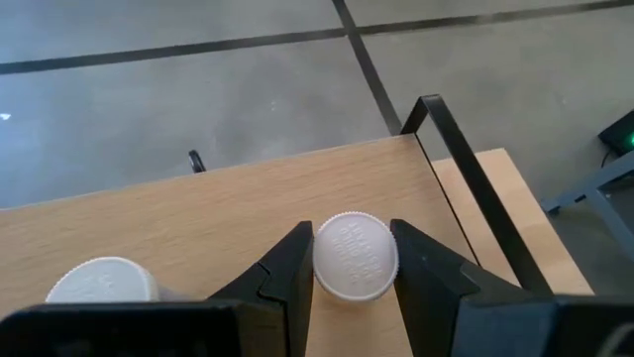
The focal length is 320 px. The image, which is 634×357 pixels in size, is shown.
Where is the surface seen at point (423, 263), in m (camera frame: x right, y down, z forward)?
(0.024, 0.020, 0.075)

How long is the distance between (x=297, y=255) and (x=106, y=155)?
1.499 m

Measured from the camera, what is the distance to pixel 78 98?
141.7cm

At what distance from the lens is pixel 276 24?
70.09 inches

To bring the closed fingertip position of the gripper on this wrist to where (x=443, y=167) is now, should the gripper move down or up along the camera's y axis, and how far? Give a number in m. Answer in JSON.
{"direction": "up", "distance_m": 0.032}

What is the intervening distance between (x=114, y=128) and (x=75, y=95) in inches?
11.10

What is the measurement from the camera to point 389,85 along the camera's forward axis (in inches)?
62.72

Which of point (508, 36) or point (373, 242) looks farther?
point (508, 36)

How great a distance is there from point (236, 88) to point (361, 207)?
4.886 ft

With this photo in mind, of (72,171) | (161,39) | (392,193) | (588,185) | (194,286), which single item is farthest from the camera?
(161,39)

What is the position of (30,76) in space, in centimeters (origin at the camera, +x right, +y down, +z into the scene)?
(-134.0, -46.8, 145.0)

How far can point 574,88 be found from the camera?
1696mm

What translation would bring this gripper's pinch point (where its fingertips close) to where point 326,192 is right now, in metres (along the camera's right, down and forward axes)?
(-0.009, -0.011, 0.062)

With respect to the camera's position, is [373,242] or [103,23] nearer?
[373,242]

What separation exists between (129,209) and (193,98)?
4.776ft

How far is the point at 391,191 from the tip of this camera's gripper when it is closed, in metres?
0.072

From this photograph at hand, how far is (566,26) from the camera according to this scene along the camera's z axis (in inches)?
77.72

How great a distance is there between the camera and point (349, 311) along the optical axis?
143mm

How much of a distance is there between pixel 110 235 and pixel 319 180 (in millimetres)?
105

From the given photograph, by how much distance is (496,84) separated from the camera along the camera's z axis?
5.429 ft

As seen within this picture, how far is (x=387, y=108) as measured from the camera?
1.545 meters

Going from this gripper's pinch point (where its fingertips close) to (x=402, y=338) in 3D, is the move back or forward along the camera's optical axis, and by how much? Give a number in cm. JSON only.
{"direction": "forward", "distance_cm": 3.0}

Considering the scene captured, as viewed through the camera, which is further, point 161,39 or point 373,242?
point 161,39

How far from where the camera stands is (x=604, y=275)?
1188mm

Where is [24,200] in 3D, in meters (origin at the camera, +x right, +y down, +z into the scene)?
(-1.101, 0.079, 1.167)

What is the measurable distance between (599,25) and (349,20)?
63.45 inches

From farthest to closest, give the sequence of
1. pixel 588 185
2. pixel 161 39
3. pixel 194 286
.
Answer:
pixel 161 39
pixel 588 185
pixel 194 286
